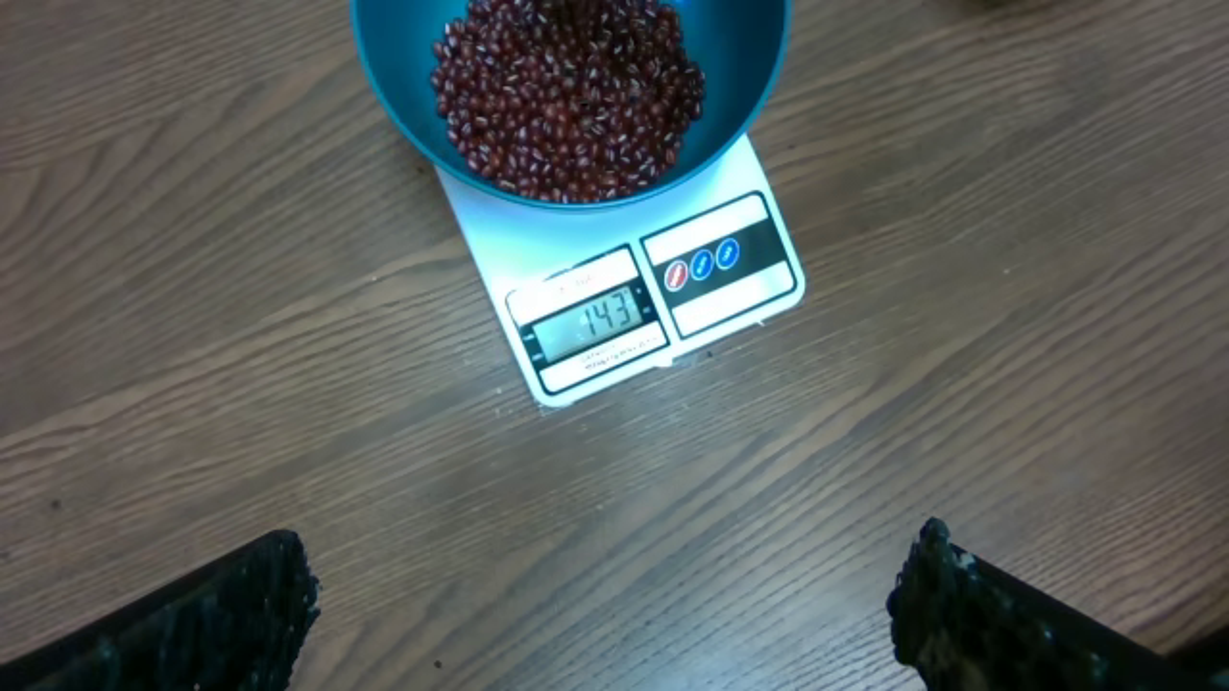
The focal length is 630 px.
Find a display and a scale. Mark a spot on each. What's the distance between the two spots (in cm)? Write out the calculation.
Display: at (600, 317), depth ≈ 31.6 cm
Scale: at (625, 285), depth ≈ 31.5 cm
Difference across the image ≈ 2.1 cm
Depth difference = 31.6 - 31.5 = 0.1 cm
Distance = √(difference across the image² + depth difference²) = √(2.1² + 0.1²) = 2.1 cm
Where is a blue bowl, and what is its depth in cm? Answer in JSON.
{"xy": [736, 29], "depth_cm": 28.0}
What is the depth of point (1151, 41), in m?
0.36
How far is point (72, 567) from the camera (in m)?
0.31
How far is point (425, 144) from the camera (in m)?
0.23
